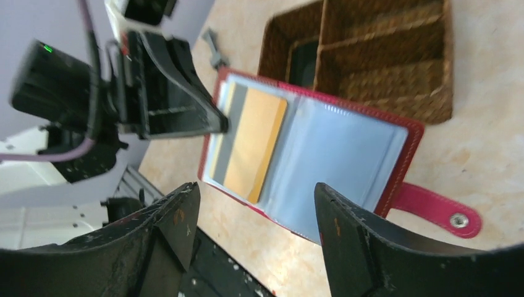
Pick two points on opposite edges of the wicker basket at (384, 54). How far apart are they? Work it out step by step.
Real size ≈ 27.3 cm
Opposite edges: (260, 61), (452, 61)
Size in pixels = 452 - 260 = 192 px
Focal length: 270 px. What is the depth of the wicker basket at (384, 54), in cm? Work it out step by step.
Depth = focal length × real size / size in pixels = 270 × 27.3 / 192 = 38.4 cm
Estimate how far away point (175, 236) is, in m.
0.105
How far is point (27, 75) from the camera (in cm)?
22.7
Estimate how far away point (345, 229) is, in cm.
9.5
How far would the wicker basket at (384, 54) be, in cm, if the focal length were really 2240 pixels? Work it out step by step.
Depth = focal length × real size / size in pixels = 2240 × 27.3 / 192 = 318.5 cm
